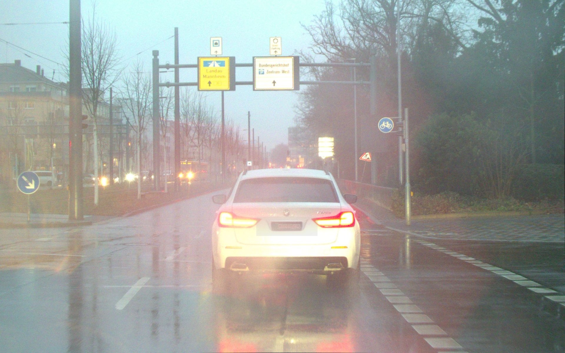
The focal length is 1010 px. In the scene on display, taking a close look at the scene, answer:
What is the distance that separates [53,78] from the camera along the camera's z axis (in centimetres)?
2628

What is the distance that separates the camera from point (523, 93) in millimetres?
44341

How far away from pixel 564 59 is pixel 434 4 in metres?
7.30

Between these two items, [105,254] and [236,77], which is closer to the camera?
[105,254]

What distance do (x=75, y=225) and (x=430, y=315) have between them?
55.6ft

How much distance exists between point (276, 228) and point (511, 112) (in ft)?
101

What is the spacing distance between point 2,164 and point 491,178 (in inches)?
726

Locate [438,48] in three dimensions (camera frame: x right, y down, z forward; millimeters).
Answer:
(6422, -5044, 41109)

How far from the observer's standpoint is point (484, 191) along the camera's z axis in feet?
119

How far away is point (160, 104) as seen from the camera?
50.6 meters

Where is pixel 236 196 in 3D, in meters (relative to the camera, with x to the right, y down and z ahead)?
(-0.50, 0.27, 11.54)

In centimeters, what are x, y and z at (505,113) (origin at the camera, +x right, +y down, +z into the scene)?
(942, -247, 4214)

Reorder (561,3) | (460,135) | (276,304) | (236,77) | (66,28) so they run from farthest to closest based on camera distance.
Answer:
(236,77)
(561,3)
(460,135)
(66,28)
(276,304)

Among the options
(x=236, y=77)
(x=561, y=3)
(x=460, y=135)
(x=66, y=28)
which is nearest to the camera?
(x=66, y=28)

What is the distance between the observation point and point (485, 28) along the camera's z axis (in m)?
45.5

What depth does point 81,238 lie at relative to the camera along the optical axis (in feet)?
86.9

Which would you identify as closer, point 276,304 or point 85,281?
point 276,304

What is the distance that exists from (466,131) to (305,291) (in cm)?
2455

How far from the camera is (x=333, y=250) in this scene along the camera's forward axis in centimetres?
1136

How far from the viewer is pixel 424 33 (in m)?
47.8

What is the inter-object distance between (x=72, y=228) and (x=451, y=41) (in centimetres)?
2043

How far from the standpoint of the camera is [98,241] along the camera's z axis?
2652 cm

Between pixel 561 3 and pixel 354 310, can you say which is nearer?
pixel 354 310
